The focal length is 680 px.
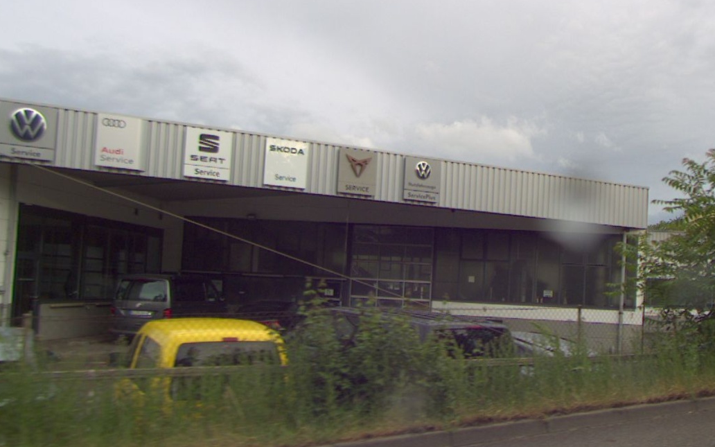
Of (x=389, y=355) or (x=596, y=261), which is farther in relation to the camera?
(x=596, y=261)

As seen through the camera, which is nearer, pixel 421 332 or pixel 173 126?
pixel 421 332

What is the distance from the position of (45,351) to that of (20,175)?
48.6 feet

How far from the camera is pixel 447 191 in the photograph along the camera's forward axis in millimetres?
20362

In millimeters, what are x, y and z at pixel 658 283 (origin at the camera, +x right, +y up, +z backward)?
(4128, -783, -8961)

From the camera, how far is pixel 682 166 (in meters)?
9.13

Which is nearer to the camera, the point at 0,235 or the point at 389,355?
the point at 389,355

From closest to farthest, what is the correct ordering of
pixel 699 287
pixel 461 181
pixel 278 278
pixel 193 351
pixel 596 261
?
pixel 193 351
pixel 699 287
pixel 461 181
pixel 596 261
pixel 278 278

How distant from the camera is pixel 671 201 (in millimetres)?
9453

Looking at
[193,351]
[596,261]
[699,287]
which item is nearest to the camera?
[193,351]

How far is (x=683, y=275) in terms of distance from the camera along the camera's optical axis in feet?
29.1

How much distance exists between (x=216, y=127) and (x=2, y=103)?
469 cm

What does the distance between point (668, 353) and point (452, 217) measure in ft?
53.9

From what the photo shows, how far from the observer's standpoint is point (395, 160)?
19.8 m

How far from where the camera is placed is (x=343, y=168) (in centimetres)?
1913

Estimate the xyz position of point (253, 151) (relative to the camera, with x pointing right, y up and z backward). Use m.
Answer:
(-2.69, 1.81, -18.48)

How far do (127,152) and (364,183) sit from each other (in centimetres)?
612

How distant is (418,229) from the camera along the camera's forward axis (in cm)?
2455

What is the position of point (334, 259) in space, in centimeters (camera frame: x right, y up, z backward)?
(-76, -126, -2479)

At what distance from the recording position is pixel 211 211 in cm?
2591

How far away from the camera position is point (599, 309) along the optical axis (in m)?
22.8

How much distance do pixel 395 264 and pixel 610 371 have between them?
1783 cm

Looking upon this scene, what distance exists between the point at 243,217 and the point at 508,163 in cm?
1013
